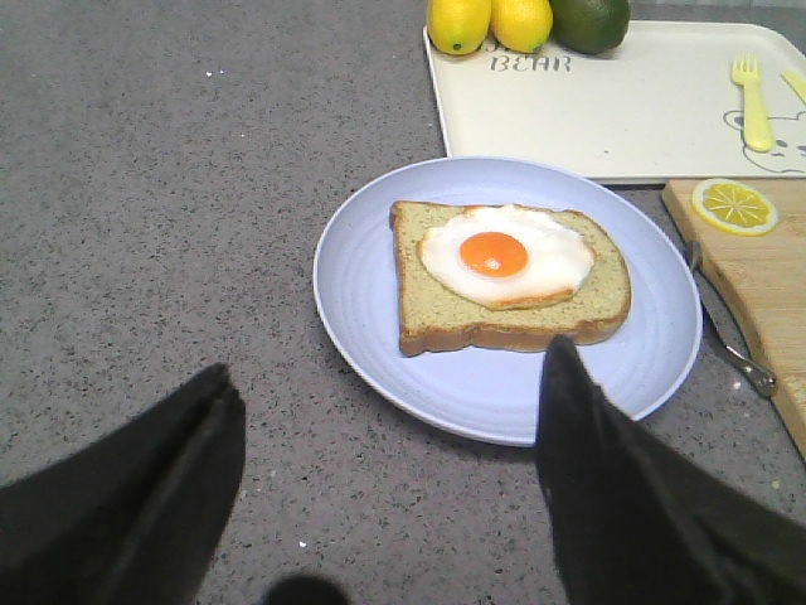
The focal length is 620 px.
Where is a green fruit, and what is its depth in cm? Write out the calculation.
Position in the image: (588, 25)
Endpoints: (553, 27), (627, 27)
Size in the image = 627 - 553 = 74 px
True size ~ 6.8 cm
Distance from the camera = focal length * true size / size in the image = 620 * 6.8 / 74 = 57.0 cm
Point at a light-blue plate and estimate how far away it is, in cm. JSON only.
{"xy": [476, 393], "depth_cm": 33.8}
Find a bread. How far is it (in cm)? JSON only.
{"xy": [437, 320], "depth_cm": 34.6}
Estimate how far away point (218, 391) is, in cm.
9.9
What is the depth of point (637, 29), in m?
0.648
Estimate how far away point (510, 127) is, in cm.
52.2
